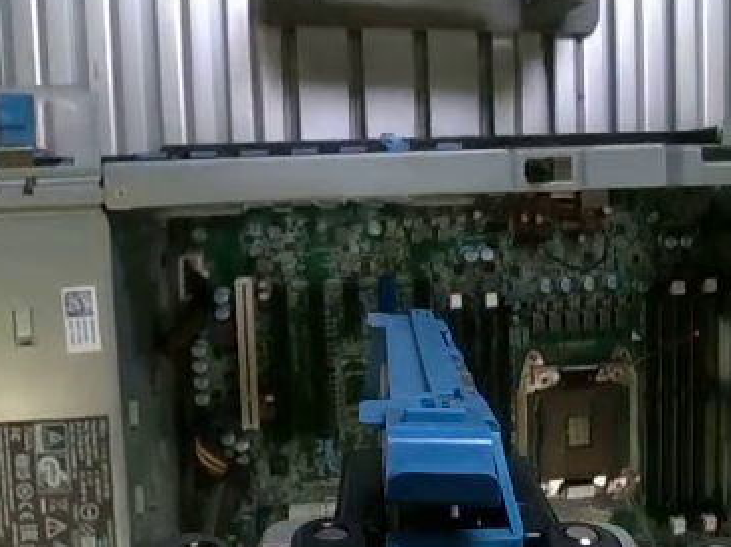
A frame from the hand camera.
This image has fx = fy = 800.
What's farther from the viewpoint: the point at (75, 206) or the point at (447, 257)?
the point at (447, 257)
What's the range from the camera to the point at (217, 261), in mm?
456mm
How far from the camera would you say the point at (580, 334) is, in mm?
485mm
